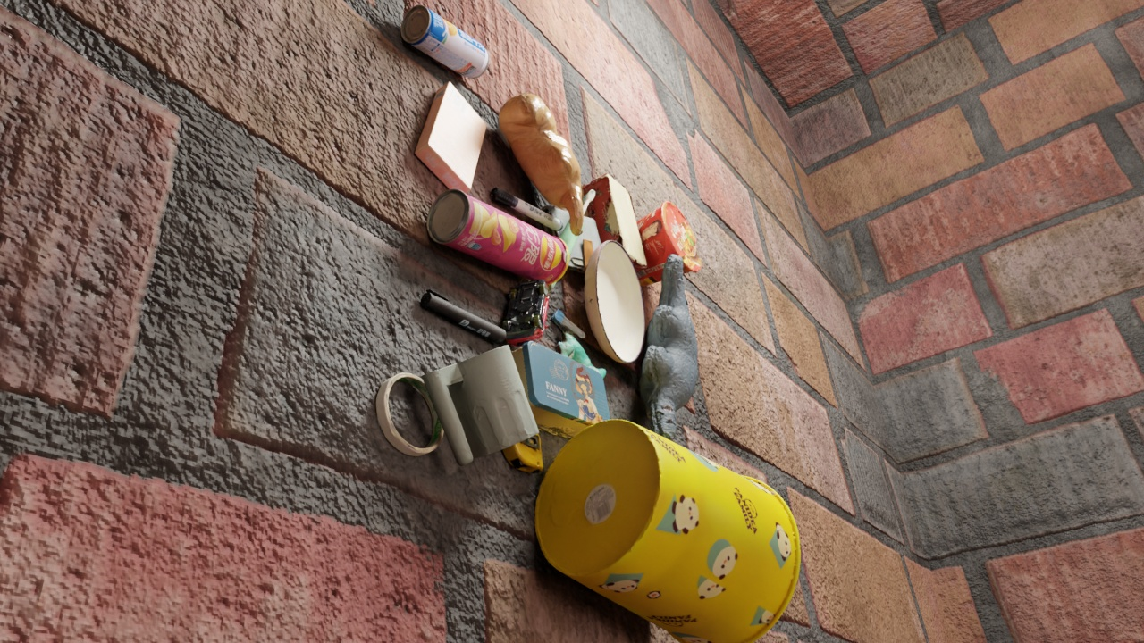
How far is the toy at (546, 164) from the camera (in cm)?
121.8
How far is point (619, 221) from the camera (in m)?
1.353
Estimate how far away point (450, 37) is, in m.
1.127
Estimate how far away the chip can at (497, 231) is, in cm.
105.8
